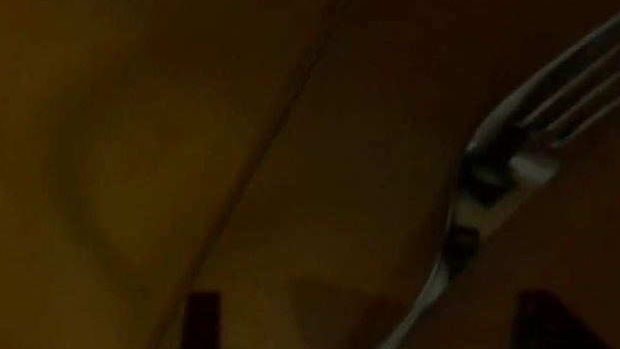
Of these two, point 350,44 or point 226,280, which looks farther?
point 226,280

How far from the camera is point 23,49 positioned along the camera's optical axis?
5.93 inches

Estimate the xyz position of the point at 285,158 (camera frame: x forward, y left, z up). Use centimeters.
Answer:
(16.6, 0.6, 0.4)

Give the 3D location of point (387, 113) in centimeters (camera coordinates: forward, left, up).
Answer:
(16.1, -1.6, 1.3)

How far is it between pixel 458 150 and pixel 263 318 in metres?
0.067

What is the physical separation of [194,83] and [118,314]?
7.0 cm

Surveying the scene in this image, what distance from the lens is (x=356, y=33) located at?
152mm

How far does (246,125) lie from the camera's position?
0.161m

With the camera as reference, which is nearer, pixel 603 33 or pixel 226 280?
pixel 603 33

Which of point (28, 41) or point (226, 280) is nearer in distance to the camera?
point (28, 41)

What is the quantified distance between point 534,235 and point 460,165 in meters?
0.029

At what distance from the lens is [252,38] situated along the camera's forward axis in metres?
0.152

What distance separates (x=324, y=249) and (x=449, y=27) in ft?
0.197

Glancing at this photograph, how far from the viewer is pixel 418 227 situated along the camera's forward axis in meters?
0.177

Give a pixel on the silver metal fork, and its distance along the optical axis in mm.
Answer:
(485, 211), 173 mm

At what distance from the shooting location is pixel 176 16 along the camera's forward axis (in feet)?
0.488

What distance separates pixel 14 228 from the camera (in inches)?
6.84

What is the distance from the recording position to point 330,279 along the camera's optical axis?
7.26 inches
